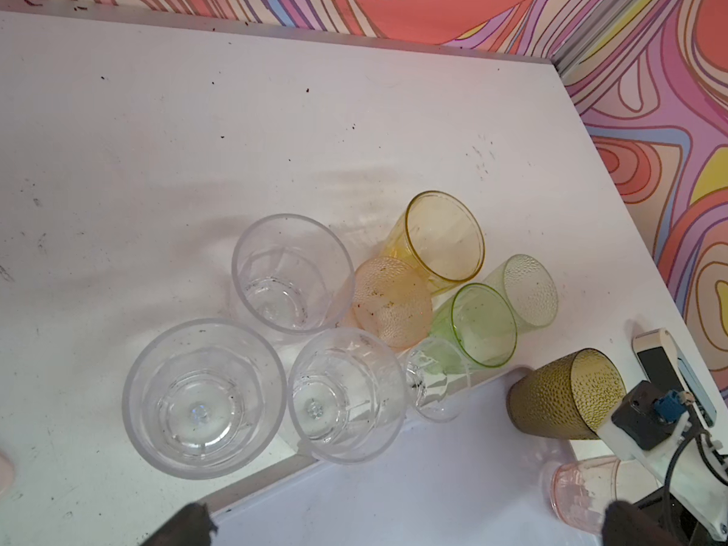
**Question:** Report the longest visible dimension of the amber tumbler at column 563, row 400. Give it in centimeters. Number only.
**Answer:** 11.0

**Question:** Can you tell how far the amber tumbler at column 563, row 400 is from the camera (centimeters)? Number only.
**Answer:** 36.3

